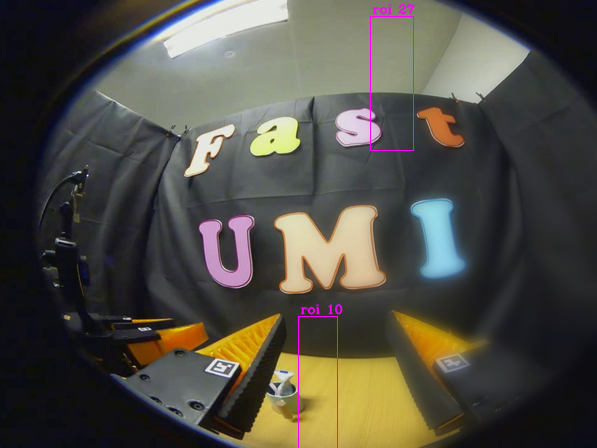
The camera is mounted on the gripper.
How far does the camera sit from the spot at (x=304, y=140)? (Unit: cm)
78.4
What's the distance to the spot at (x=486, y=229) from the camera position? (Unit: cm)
49.7
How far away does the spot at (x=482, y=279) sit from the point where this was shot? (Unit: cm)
46.5
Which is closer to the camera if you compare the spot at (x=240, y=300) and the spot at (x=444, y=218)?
spot at (x=444, y=218)
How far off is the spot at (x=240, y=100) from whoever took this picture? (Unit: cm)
165.7
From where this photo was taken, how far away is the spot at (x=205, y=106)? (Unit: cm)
159.8
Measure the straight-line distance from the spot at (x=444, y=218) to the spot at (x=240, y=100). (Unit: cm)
215.3
